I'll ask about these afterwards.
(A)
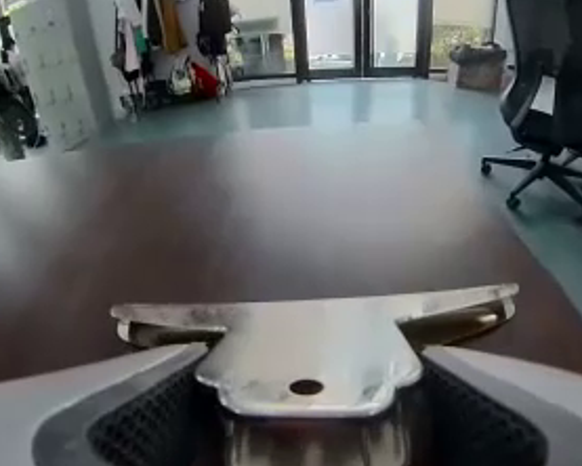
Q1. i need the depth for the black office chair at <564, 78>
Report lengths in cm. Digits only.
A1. 92

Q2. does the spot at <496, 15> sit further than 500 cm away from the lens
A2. No.

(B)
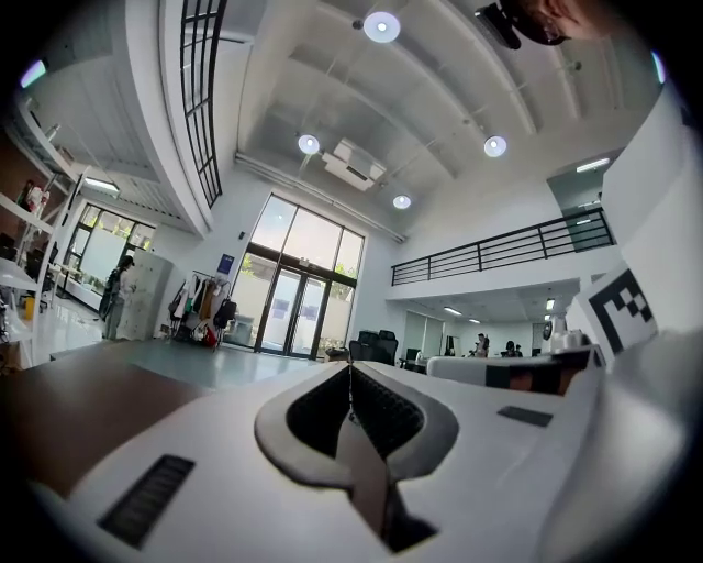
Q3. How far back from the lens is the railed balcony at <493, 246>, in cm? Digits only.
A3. 305

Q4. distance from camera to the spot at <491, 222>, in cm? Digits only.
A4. 320

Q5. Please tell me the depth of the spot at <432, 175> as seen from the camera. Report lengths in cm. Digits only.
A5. 439

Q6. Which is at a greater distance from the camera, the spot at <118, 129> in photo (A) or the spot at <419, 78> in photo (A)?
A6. spot at <419, 78> in photo (A)

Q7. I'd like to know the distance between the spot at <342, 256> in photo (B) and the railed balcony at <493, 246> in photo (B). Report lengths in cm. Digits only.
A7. 419

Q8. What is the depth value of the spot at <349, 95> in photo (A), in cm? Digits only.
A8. 303

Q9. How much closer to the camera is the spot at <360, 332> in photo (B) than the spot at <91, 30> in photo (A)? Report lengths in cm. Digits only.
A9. 80

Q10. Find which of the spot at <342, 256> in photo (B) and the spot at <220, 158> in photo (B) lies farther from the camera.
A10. spot at <342, 256> in photo (B)

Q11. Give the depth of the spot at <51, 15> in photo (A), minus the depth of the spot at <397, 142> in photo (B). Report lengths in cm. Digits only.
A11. -119

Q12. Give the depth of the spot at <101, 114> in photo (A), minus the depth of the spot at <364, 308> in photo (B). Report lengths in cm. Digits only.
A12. -181

